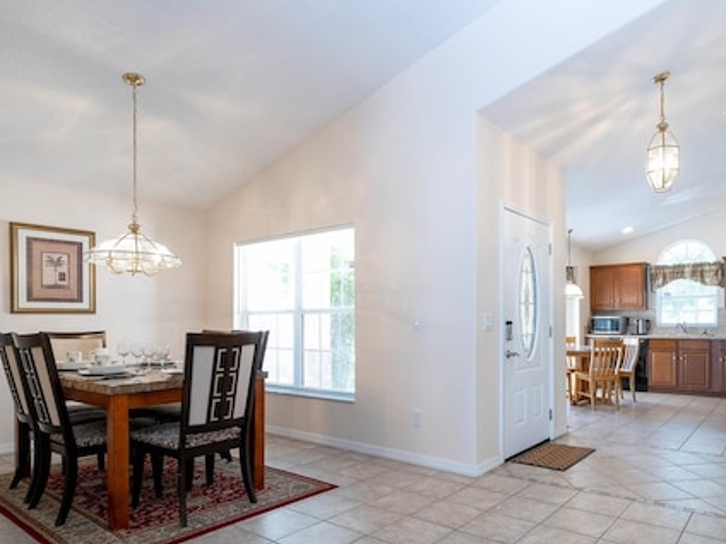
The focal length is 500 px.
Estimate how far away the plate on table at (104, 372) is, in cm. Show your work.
Edge pixels: (78, 373), (130, 371)
Real size ~ 32.5 cm
Apparent size = sqrt((130 - 78)**2 + (373 - 371)**2) = 52 px
Distance from the camera = focal length * real size / apparent size = 500 * 32.5 / 52 = 312.5 cm
